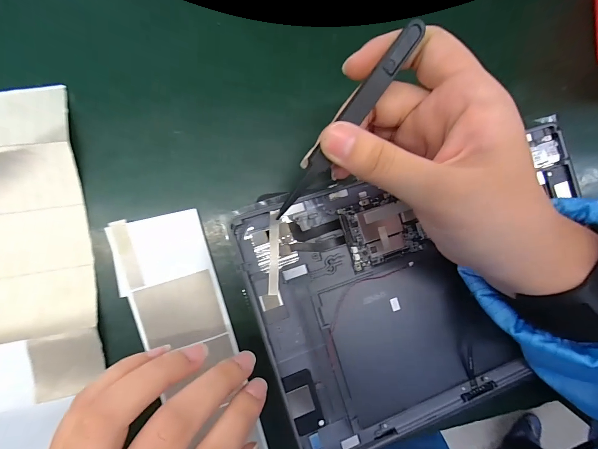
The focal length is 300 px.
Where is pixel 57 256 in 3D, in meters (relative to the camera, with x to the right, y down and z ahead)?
(-0.159, 0.021, 0.197)

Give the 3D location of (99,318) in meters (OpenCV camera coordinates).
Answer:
(-0.128, 0.061, 0.193)

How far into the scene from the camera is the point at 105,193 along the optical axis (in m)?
0.198

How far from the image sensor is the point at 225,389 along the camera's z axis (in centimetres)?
14.4

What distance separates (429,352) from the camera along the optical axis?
0.687ft

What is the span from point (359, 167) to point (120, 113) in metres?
0.174

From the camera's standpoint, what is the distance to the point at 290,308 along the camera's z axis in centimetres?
19.2

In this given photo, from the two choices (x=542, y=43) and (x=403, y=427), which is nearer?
(x=403, y=427)

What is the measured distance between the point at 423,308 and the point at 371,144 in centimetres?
13.2

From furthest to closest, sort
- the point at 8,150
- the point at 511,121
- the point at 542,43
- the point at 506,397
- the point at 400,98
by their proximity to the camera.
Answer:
the point at 542,43, the point at 506,397, the point at 8,150, the point at 400,98, the point at 511,121

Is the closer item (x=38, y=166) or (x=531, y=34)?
(x=38, y=166)

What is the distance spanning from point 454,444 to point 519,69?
120.1 cm

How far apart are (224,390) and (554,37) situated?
418 mm

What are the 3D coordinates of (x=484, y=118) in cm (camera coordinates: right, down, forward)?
(7.8, -4.5, 12.6)

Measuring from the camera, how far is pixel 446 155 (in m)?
0.136

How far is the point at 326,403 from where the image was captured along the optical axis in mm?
192

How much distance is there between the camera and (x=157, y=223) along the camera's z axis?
0.201m

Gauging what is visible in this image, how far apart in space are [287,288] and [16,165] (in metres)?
0.184

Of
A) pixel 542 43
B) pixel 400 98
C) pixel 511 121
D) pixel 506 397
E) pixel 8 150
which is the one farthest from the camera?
pixel 542 43

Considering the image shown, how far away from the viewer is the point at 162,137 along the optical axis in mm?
210

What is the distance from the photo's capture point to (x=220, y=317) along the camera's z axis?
0.681 ft

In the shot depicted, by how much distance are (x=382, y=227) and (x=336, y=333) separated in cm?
7.6

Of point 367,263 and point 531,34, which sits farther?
point 531,34
